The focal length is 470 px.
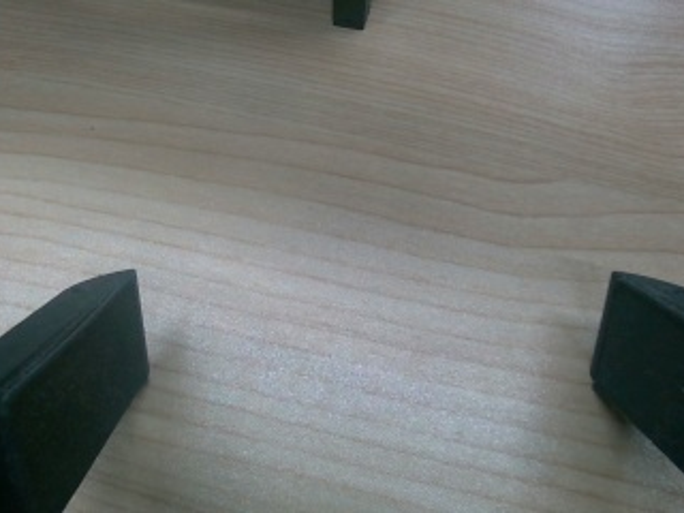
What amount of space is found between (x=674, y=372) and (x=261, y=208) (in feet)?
0.267

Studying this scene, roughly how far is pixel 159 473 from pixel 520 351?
72 millimetres

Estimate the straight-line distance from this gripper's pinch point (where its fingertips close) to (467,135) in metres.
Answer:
0.047

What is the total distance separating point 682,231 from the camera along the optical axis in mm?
107

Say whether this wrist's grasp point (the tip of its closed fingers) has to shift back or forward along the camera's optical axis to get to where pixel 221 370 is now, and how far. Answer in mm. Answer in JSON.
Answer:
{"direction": "back", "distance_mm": 23}

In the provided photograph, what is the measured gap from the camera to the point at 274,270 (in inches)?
3.91

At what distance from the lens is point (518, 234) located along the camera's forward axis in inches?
4.14

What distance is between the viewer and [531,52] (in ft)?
0.429

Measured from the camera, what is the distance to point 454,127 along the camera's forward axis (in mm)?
118

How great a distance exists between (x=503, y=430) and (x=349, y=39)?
0.108 meters

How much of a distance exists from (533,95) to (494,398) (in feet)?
0.265

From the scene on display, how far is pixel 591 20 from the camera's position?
0.137 metres

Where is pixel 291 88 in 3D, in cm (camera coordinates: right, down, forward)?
(-1.3, -4.4, 12.2)

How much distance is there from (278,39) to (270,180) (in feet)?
0.159

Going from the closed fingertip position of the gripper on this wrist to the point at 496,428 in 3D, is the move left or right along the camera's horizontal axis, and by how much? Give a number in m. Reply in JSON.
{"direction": "right", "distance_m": 0.024}

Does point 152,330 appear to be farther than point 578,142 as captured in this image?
No

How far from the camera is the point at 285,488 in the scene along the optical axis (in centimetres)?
8.1

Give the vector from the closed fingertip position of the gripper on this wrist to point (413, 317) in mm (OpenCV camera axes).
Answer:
(10, 4, -17)

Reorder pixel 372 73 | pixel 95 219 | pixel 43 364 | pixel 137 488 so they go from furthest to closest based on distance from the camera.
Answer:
pixel 372 73 → pixel 95 219 → pixel 137 488 → pixel 43 364

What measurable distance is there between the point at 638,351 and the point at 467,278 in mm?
34

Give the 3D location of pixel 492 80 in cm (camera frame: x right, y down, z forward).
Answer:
(4.0, -4.7, 12.6)

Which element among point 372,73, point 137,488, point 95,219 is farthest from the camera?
point 372,73

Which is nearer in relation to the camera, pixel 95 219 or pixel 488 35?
pixel 95 219

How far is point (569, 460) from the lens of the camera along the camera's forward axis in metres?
0.085

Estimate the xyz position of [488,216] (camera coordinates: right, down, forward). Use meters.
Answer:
(0.033, -0.009, 0.107)

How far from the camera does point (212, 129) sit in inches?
4.56

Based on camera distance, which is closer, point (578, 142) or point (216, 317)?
point (216, 317)
